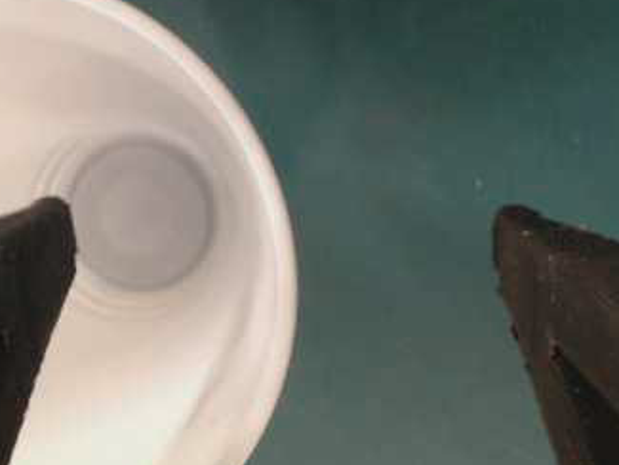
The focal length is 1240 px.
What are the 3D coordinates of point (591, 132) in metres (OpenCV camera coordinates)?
(0.046, -0.016, 0.202)

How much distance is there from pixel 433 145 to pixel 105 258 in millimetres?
57

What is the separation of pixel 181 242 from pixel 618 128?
0.074 meters

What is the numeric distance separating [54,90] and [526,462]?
0.327 ft

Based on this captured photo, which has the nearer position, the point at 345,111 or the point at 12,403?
the point at 12,403

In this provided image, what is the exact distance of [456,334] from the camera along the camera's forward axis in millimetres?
208

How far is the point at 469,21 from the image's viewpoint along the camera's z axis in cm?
20.0

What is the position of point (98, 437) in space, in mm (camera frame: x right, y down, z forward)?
(-30, 29, 176)

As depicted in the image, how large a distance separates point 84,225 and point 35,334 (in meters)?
0.058

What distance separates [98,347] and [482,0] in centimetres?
8.3

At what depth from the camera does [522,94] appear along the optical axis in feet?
0.661

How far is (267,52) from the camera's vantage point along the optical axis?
0.201 meters

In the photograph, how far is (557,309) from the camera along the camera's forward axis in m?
0.131

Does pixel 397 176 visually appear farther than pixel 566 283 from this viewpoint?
Yes

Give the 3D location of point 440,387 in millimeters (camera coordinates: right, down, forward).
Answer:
(22, 26, 209)

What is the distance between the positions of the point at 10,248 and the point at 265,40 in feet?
0.259

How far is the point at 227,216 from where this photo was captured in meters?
0.201

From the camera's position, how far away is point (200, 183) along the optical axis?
7.97 inches

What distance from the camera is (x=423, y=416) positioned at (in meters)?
0.210

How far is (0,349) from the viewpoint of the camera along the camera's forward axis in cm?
13.6
